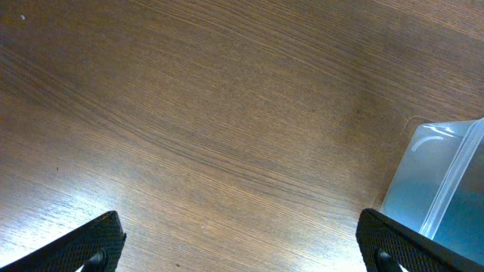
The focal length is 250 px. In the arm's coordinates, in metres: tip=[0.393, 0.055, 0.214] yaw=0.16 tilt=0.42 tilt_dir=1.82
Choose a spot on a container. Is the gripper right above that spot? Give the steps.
Container: pixel (434, 199)
Where the gripper would land: (248, 155)
Error right in the picture ≈ 0.164 m
Error up in the picture ≈ -0.023 m
Picture right, in the arm's axes = (cos(yaw), sin(yaw)) = (cos(0.16), sin(0.16)) = (0.987, 0.159)
Picture up, in the arm's axes = (-sin(yaw), cos(yaw)) = (-0.159, 0.987)
Move = error right * picture right + error up * picture up = 0.164 * (0.987, 0.159) + (-0.023) * (-0.159, 0.987) = (0.166, 0.003) m
New position = tip + move = (0.393, 0.055) + (0.166, 0.003) = (0.559, 0.058) m
Length of the move = sqrt(0.166^2 + 0.003^2) = 0.166 m
Lined up (within 0.02 m)? 0.166 >= 0.02, so no
